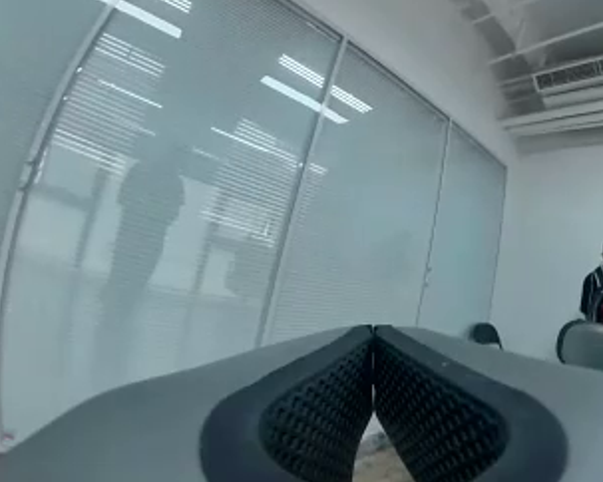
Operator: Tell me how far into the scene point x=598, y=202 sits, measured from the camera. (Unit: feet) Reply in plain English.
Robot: Point x=598, y=202 is at a depth of 6.0 ft.
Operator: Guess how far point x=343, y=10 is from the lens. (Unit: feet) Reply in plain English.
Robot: The distance between the camera and point x=343, y=10 comes out to 4.6 ft.
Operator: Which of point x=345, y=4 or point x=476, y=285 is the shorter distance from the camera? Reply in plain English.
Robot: In this photo, of point x=345, y=4 and point x=476, y=285, the one closer to the camera is point x=345, y=4.
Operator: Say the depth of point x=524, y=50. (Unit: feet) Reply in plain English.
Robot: The estimated depth of point x=524, y=50 from the camera is 5.7 ft.
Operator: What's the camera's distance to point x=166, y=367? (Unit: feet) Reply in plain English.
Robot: Point x=166, y=367 is at a depth of 4.0 ft.
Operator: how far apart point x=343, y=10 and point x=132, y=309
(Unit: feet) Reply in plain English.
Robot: The real-world distance between point x=343, y=10 and point x=132, y=309 is approximately 5.9 ft.
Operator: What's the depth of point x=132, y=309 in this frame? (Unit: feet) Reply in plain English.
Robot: Looking through the camera, point x=132, y=309 is about 3.7 ft away.
